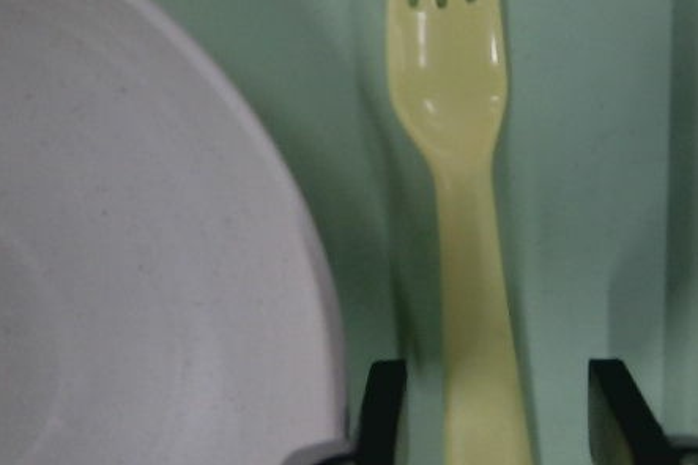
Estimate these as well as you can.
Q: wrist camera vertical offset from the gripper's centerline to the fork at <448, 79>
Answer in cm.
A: 7.1 centimeters up
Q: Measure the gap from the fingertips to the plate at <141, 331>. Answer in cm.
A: Approx. 8.1 centimeters
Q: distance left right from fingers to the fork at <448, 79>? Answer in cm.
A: 1.1 centimeters left
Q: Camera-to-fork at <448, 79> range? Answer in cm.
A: Approx. 15.7 centimeters
